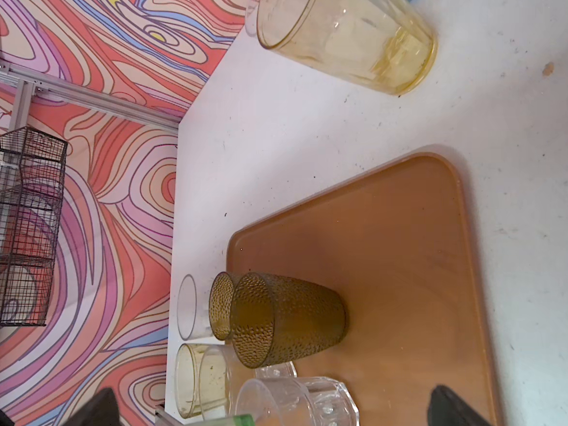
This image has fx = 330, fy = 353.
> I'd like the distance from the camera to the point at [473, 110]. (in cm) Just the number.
25.5
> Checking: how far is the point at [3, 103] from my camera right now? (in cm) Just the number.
74.1
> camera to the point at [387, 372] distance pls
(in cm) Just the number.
28.0
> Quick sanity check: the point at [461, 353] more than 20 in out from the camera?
no
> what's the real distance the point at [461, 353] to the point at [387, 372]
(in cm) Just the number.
6.8
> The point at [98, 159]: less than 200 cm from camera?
yes
